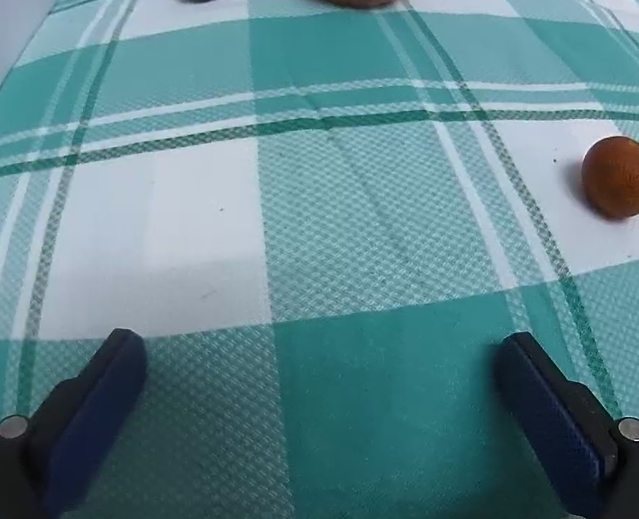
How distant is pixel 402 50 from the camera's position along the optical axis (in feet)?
0.63

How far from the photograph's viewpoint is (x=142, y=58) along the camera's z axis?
19.2 cm

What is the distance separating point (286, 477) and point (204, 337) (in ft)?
0.14

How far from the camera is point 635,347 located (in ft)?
0.36

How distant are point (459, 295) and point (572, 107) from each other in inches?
4.87

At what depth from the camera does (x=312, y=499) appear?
0.09 m

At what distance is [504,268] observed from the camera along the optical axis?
128 millimetres

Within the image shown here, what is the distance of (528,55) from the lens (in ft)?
0.64

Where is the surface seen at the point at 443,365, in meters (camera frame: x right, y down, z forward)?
(0.033, 0.029, 0.112)

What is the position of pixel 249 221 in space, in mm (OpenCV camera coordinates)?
(-22, -12, 138)

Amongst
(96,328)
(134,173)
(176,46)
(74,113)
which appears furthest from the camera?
(176,46)

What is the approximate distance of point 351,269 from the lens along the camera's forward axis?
0.13 metres

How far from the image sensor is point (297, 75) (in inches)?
7.07

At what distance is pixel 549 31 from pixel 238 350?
25.1cm

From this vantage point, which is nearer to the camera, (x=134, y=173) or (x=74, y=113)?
(x=134, y=173)

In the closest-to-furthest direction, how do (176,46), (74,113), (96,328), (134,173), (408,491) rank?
(408,491), (96,328), (134,173), (74,113), (176,46)

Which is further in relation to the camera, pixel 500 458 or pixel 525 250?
pixel 525 250

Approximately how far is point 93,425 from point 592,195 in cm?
16.9

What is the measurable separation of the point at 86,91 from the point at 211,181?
9.9 centimetres

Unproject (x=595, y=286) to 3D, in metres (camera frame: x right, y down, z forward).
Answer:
(0.091, 0.011, 0.124)

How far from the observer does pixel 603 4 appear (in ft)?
0.82

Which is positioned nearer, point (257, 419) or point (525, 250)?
point (257, 419)

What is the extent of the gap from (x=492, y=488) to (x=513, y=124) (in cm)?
14.0
